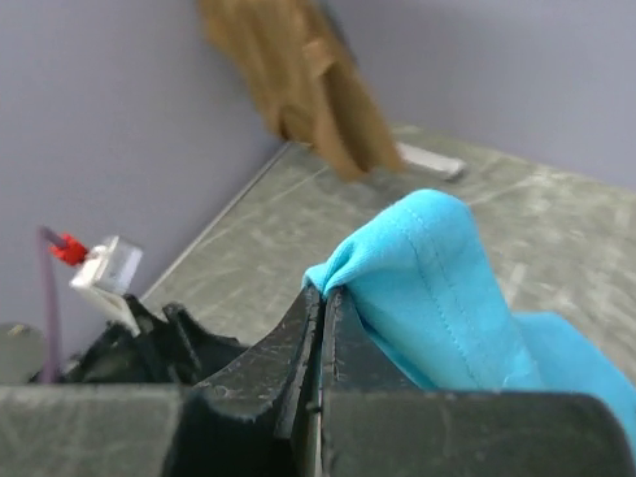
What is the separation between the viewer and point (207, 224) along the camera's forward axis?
0.903 meters

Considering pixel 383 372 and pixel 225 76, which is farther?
pixel 225 76

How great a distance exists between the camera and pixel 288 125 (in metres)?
0.771

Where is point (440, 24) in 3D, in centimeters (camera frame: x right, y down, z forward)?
(16.3, -28.4, 66.4)

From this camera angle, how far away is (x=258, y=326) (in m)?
0.714

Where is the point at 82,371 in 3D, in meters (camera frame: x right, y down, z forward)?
(-0.176, 0.099, 0.388)

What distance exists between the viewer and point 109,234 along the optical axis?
77.3cm

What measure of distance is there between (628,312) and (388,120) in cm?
49.9

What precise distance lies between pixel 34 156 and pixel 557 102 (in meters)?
0.667

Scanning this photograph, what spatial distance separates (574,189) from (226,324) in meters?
0.523

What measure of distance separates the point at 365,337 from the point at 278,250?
68.7cm

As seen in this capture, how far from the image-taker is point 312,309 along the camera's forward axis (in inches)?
4.73

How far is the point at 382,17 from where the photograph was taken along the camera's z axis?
72.4 cm

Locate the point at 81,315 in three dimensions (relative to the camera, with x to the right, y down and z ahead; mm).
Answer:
(-358, 116, 787)

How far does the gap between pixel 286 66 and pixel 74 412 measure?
630 mm

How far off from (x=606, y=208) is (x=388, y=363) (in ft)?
2.215

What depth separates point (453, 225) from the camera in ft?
0.439

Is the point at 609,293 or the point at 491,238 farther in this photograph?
the point at 491,238

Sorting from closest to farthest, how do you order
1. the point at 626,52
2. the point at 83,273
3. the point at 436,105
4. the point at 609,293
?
the point at 83,273
the point at 626,52
the point at 609,293
the point at 436,105

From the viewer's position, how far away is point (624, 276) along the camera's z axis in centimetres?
59.1

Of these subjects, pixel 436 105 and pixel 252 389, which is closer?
pixel 252 389

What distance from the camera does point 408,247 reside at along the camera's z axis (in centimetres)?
13.1

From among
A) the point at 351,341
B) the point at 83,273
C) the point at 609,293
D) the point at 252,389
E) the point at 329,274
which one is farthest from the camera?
the point at 609,293
